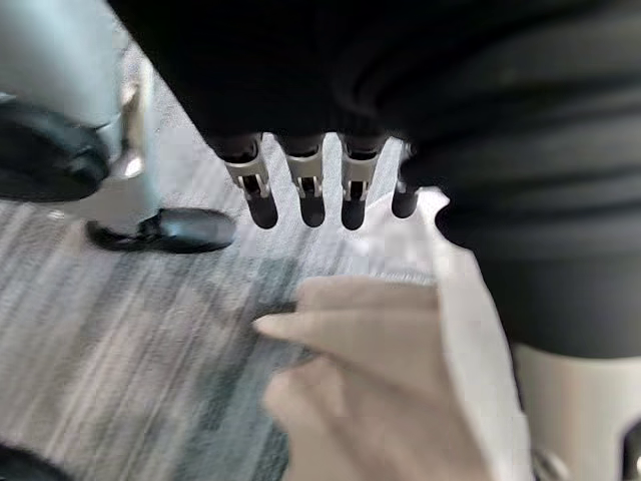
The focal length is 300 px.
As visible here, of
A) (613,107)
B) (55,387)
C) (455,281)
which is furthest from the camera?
(55,387)

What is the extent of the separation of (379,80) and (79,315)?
19.59 inches

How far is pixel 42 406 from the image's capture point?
1.234ft

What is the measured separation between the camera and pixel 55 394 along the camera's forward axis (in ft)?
1.253

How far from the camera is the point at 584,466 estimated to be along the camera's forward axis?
6.9cm

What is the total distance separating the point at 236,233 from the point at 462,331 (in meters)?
0.389

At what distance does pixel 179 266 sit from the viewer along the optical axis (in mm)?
442

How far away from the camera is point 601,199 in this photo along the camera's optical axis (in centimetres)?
5.1

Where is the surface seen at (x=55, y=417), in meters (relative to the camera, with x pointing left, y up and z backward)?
(0.344, -0.210, -0.378)

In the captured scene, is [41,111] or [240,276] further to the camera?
[240,276]

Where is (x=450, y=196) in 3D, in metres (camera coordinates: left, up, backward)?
(-0.026, 0.011, -0.066)

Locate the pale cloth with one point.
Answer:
(380, 380)

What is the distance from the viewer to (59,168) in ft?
0.556

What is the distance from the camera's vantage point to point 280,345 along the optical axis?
0.461 m

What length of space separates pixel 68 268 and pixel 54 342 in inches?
3.78

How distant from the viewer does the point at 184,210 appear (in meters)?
0.434

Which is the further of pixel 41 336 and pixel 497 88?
pixel 41 336

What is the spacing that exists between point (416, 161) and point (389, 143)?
20.45 inches
